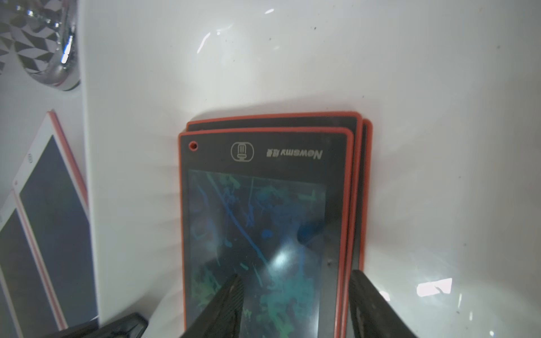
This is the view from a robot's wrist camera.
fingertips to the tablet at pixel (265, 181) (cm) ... 5.1
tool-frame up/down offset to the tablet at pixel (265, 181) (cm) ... up: 3.2
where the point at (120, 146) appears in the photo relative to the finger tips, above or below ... above
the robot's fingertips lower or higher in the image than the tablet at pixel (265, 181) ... lower
